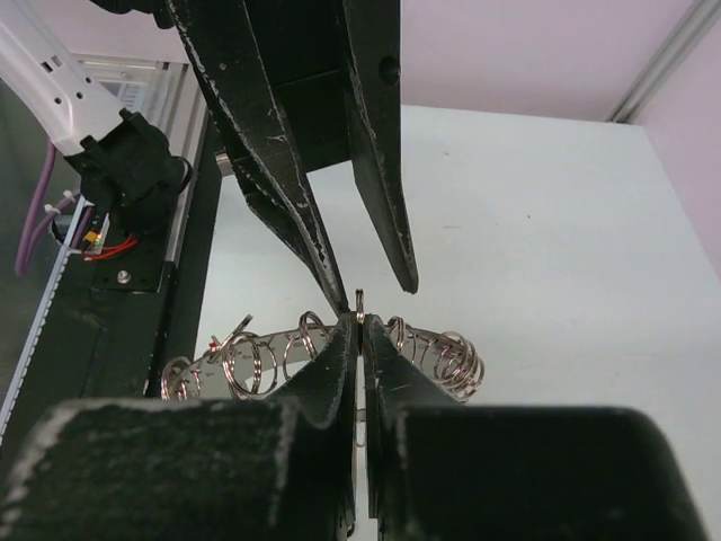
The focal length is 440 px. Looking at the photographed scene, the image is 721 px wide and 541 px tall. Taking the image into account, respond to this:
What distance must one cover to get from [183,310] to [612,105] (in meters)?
0.777

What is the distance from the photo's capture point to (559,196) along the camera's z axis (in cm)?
66.0

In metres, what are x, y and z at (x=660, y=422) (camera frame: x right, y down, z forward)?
(0.344, 0.174, 0.508)

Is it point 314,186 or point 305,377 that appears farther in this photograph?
point 314,186

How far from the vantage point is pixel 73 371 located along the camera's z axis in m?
0.441

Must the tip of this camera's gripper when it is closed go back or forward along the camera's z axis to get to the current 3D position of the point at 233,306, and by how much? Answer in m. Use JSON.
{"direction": "forward", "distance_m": 0.356}

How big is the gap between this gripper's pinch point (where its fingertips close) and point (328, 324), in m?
0.366

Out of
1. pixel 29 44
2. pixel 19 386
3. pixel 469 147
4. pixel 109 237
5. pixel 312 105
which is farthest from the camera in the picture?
pixel 469 147

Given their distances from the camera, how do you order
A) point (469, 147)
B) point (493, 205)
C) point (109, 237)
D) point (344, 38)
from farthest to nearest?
1. point (469, 147)
2. point (493, 205)
3. point (109, 237)
4. point (344, 38)

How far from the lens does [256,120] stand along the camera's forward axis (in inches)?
5.94

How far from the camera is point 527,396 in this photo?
0.503 meters

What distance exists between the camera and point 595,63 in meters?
0.702

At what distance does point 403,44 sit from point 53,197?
1.740ft

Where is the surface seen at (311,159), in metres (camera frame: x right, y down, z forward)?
(-0.025, -0.053, 0.206)

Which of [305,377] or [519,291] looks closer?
[305,377]

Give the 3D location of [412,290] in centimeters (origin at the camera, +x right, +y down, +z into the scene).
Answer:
(2.0, 0.7, 18.6)

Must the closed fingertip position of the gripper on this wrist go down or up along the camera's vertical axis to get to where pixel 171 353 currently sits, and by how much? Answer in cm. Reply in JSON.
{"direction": "down", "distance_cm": 7.0}

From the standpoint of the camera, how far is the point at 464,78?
0.721 metres

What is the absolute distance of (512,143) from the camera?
70.1cm

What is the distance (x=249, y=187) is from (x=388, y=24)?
9.5 centimetres

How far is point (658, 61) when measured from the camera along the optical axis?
690 millimetres

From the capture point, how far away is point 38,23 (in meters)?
0.373

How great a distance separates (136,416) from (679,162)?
0.853m

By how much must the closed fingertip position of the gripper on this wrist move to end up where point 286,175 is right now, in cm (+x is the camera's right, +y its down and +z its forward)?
(-2.7, -5.2, 1.1)

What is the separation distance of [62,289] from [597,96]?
2.784 feet

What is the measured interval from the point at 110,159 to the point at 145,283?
5.54 inches

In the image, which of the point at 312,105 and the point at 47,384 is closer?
the point at 312,105
